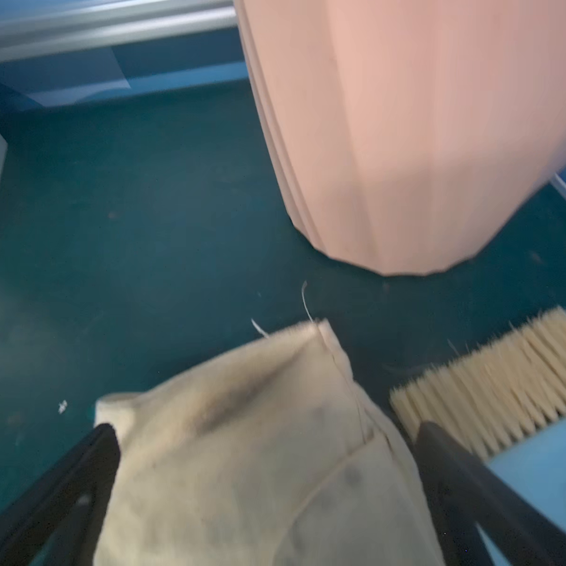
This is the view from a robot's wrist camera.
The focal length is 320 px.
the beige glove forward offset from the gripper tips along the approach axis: 4 centimetres
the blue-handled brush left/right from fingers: right 13 centimetres
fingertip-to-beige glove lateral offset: left 1 centimetre
